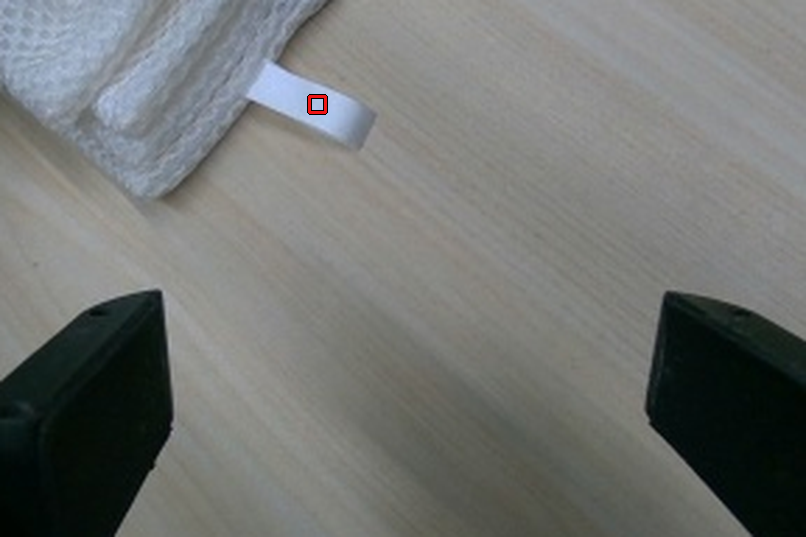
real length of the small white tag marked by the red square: 3.1 centimeters
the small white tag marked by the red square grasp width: 1.1 centimeters
